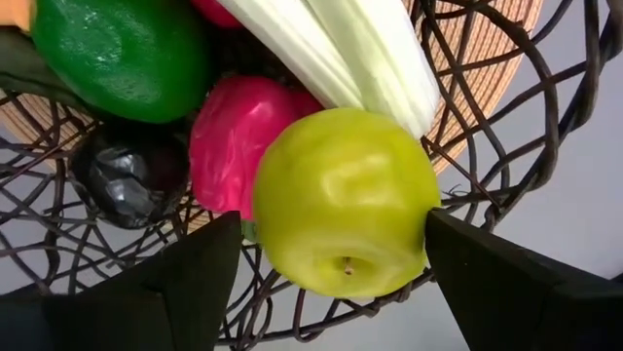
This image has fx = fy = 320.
For a straight-on approach to the fruit at 347,193, shift the end effector 0.1 in to the right and 0.6 in up.
